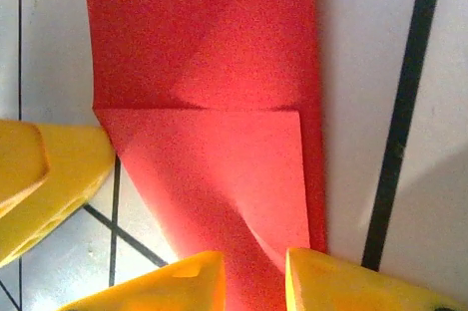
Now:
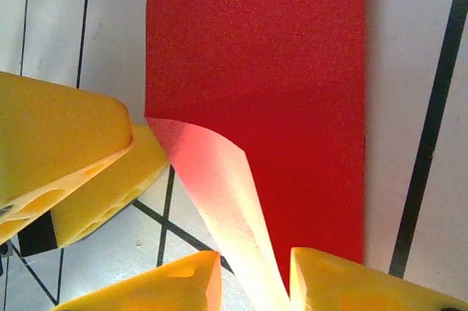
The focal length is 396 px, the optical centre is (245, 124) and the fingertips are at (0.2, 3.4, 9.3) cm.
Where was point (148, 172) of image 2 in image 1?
[89, 180]
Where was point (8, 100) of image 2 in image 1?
out of view
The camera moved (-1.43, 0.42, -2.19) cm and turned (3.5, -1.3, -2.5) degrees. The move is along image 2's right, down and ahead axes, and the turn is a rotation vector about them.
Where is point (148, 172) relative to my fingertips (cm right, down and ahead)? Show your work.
Same point in image 1: (89, 180)
Lens distortion: small
Corrected for the turn = (89, 180) rotated by (-3.5, 1.3, 2.5) degrees = (95, 198)
Shift in x = 95 - 148 = -53 px
Pixels from centre = 95 - 245 = -150 px
Depth = (focal length * move right - pixels from centre * move ahead) / shift = (396 * (-1.43) - (-150) * (-2.19)) / (-53) = (-566.28 - 328.5) / (-53) = -894.78 / (-53) = 16.9 cm
Right of the camera = (x - centre x) * depth / focal length = (148 - 245) * 16.9 / 396 = -4.1 cm
Down from the camera = (y - centre y) * depth / focal length = (172 - 124) * 16.9 / 396 = 2.0 cm
From the fingertips = (right, down, depth) - fingertips = (-4.1, 2.0, 16.9) - (0.2, 3.4, 9.3) = (-4.3, -1.4, 7.6) cm
If I closed now, would that point be between the fingertips? no
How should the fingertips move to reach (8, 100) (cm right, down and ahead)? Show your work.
Same point in image 1: out of view, so can't triangulate
Depth ≈ 9.2 cm
Right of the camera = (x - centre x) * depth / focal length = (8 - 245) * 9.2 / 396 = -5.5 cm
Down from the camera = (y - centre y) * depth / focal length = (100 - 124) * 9.2 / 396 = -0.6 cm
From the fingertips = (right, down, depth) - fingertips = (-5.5, -0.6, 9.2) - (0.2, 3.4, 9.3) = (-5.7, -4.0, -0.1) cm
If I closed now, would that point be between the fingertips? no
